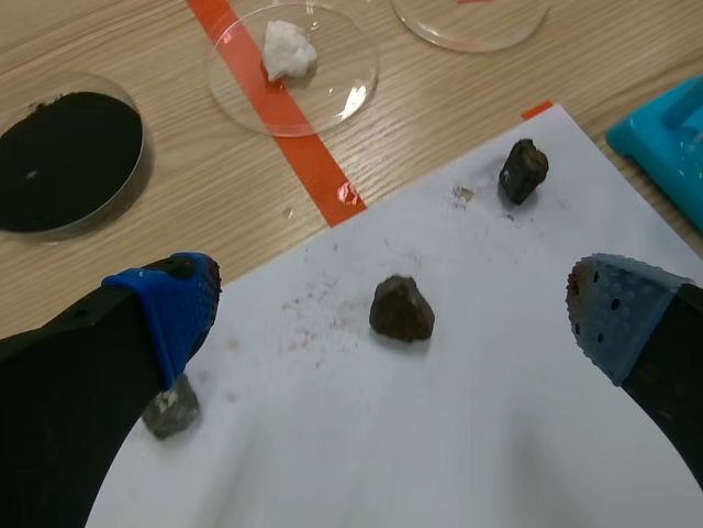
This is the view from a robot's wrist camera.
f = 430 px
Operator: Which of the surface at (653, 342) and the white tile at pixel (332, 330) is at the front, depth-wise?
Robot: I don't see the white tile anywhere in the frame.
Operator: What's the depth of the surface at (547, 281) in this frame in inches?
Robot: 7.5 in
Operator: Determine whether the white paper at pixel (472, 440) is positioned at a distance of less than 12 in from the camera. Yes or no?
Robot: Yes
